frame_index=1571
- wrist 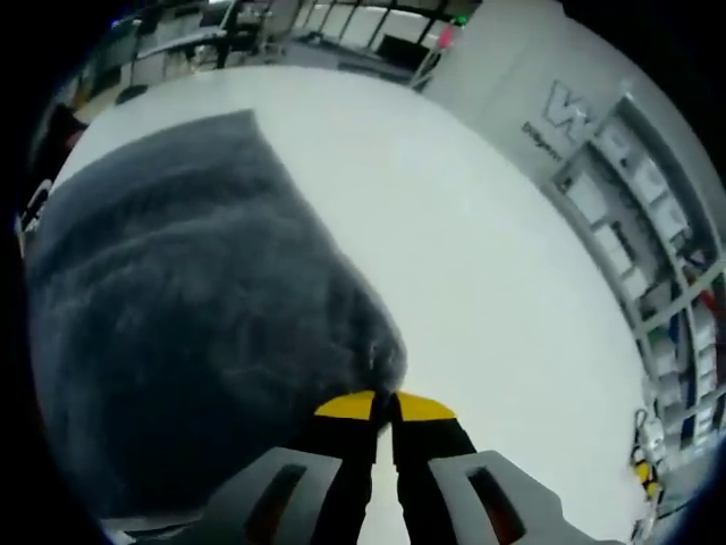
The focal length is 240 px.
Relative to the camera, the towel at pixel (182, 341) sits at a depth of 9.3 cm.
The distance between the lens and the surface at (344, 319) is 13.9 cm.
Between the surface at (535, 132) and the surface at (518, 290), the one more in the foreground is the surface at (518, 290).
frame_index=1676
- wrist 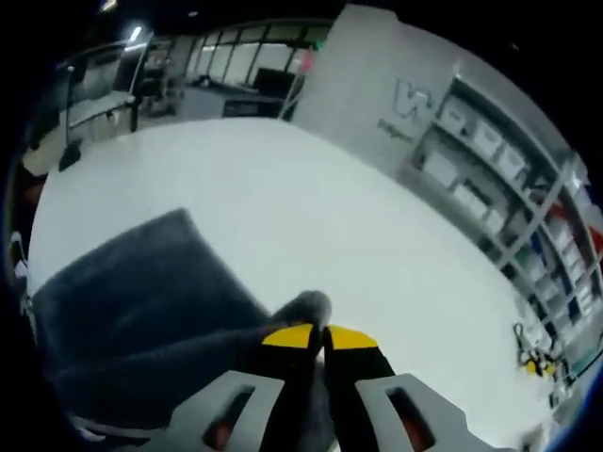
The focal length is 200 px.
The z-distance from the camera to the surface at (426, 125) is 185.5 cm.
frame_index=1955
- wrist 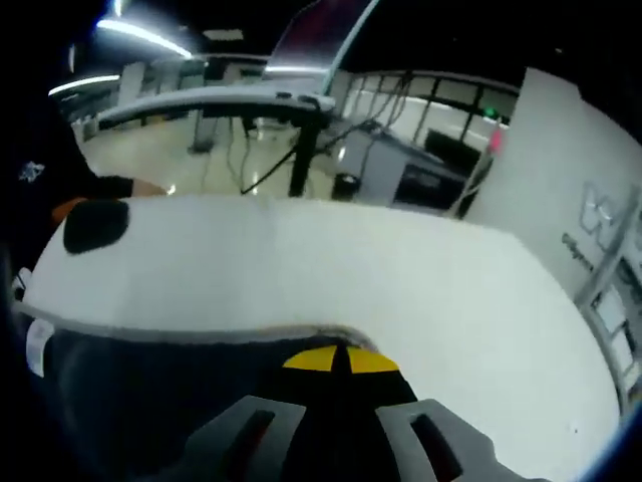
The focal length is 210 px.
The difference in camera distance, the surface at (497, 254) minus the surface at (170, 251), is 22.7 cm.
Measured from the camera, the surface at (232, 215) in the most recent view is 20.4 cm away.
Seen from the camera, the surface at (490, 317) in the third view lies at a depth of 19.0 cm.
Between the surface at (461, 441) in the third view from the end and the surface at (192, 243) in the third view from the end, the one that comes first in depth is the surface at (461, 441) in the third view from the end.
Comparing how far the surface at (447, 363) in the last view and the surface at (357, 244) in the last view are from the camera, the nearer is the surface at (447, 363) in the last view.
